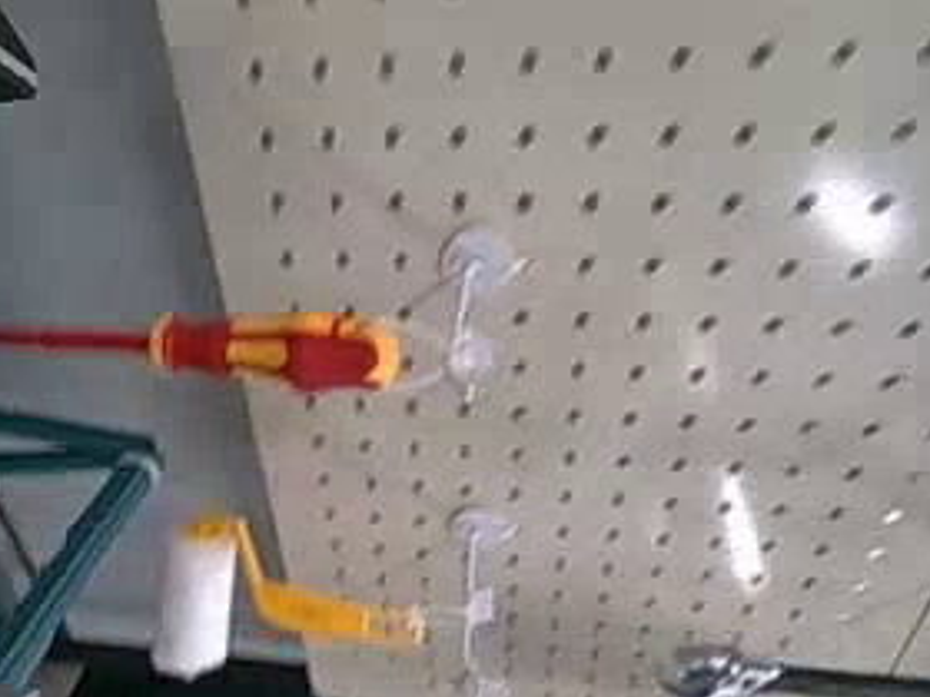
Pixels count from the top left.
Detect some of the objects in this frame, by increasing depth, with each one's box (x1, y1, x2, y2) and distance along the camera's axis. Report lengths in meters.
- clear plastic hook: [385, 226, 528, 402], 0.335 m
- yellow paint roller: [153, 514, 425, 680], 0.407 m

